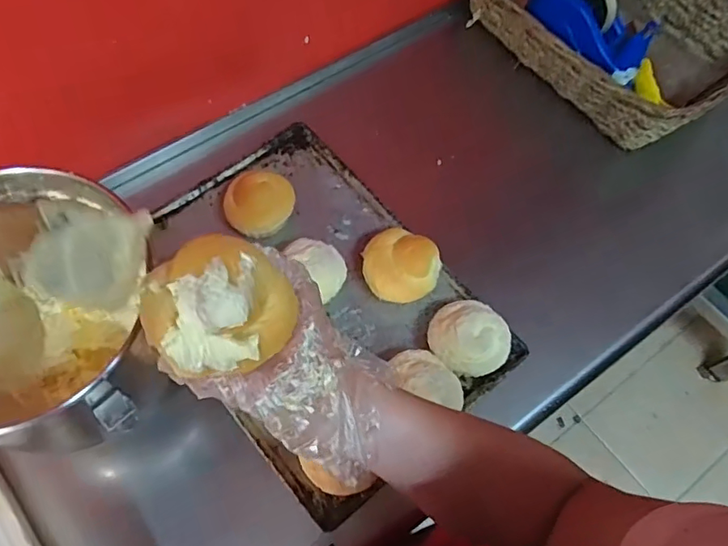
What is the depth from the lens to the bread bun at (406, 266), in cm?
67.2
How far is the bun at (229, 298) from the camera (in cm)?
33.8
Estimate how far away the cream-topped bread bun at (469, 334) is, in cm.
63.1
